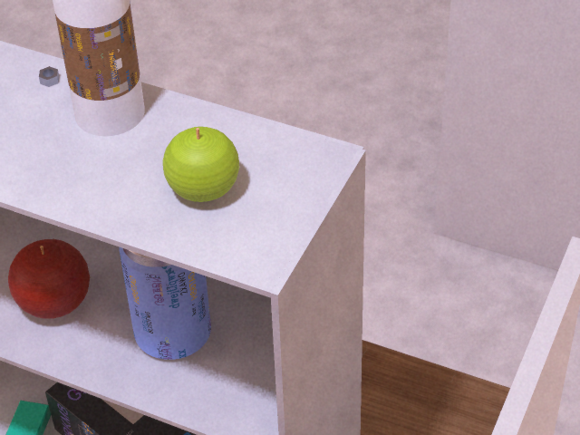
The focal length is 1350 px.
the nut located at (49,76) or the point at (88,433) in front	The nut located at (49,76).
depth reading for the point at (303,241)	1.0 meters.
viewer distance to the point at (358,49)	3.3 meters.
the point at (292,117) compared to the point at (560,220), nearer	The point at (560,220).
